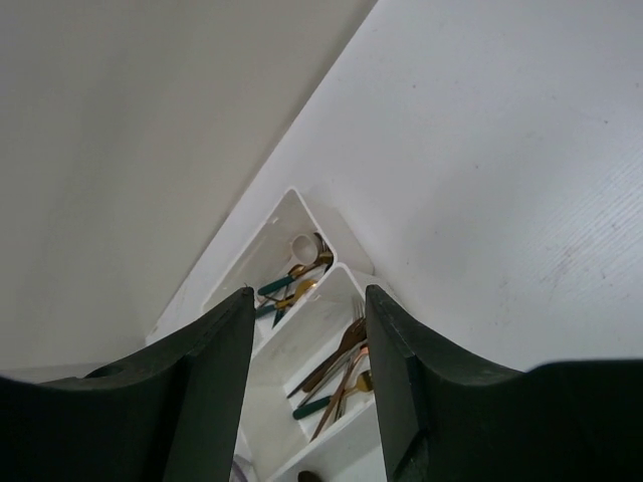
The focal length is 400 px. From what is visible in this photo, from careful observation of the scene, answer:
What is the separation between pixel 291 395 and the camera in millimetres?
577

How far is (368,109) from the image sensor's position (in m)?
0.575

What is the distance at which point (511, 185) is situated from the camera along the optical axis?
1.367 feet

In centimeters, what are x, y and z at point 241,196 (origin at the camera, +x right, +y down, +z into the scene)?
(-16.0, -9.3, 77.5)

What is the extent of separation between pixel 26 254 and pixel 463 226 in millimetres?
677

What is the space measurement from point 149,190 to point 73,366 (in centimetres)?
53.3

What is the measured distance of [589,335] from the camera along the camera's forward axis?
0.349m

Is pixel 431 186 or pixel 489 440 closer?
pixel 489 440

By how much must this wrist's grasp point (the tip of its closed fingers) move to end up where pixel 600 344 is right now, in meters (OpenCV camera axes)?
(0.247, 0.069, 0.194)

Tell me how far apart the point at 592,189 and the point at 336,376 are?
0.365 meters

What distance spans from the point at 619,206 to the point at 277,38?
0.487 m

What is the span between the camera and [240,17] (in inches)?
21.18

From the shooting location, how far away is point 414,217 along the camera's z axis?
494mm

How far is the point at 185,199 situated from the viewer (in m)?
0.718

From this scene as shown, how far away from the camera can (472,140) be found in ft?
1.494

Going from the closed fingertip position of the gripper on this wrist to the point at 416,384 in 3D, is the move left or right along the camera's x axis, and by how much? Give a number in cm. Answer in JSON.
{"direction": "right", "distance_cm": 2.2}

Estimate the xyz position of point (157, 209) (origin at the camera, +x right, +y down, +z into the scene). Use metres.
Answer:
(-0.296, -0.062, 0.705)

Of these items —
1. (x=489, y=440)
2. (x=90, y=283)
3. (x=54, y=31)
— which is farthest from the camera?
(x=90, y=283)

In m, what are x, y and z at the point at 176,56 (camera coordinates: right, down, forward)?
(-0.200, -0.255, 0.535)

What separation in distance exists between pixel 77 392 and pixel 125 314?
93.3 centimetres

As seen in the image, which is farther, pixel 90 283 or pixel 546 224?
pixel 90 283

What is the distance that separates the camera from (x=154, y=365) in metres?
0.078

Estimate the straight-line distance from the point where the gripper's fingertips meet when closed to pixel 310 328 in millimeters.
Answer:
396

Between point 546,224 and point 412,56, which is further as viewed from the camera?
point 412,56

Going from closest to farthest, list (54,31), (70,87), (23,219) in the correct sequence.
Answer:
1. (54,31)
2. (70,87)
3. (23,219)

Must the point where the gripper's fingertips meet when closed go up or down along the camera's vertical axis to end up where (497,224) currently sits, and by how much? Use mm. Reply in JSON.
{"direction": "up", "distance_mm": 40}

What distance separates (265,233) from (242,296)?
44.3 cm
